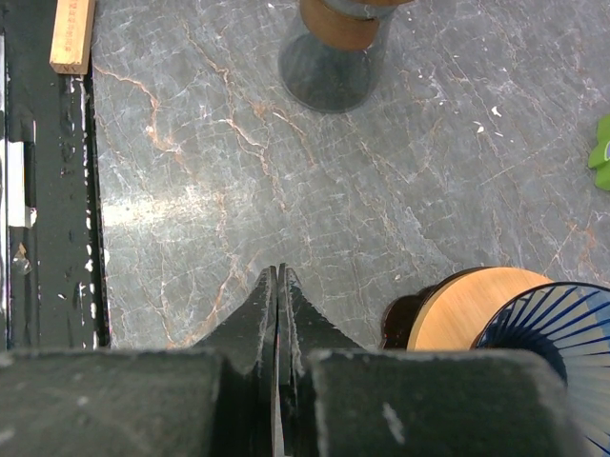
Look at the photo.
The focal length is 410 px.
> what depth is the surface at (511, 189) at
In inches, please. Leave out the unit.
14.5
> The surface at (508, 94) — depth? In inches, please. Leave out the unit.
15.3
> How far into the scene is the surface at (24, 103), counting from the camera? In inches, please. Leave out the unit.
12.5
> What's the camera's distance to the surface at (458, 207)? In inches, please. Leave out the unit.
14.0
